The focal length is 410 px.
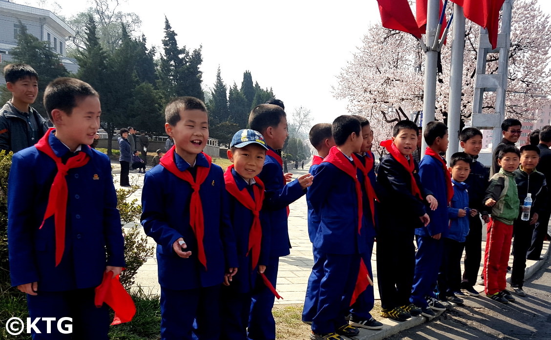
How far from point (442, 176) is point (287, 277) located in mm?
2346

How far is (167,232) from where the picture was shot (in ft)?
7.70

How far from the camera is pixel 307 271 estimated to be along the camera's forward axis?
5.72 meters

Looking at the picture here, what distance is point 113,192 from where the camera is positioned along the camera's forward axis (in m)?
2.42

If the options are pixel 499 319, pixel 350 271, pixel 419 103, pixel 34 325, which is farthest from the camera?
pixel 419 103

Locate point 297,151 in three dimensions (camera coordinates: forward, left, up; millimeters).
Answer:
(60406, -3189, 2759)

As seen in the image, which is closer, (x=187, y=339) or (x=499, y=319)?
(x=187, y=339)

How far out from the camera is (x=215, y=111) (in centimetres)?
4712

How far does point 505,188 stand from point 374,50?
1652 cm

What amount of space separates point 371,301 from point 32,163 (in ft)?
9.63

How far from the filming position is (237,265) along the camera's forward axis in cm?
267

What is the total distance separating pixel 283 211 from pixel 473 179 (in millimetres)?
2944

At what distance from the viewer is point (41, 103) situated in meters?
26.7

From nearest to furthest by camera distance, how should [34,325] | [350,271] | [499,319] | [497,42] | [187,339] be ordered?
[34,325]
[187,339]
[350,271]
[499,319]
[497,42]

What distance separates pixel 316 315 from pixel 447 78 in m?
15.3

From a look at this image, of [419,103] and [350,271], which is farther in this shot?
[419,103]

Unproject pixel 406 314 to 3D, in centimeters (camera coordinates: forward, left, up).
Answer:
(387, -123, -136)

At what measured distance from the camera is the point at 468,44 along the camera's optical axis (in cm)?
1728

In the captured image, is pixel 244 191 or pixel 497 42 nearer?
pixel 244 191

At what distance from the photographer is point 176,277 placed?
2451 millimetres

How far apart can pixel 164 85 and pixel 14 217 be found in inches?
1416

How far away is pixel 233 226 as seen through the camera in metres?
2.86

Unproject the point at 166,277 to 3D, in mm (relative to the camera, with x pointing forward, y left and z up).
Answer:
(2461, 650, -641)
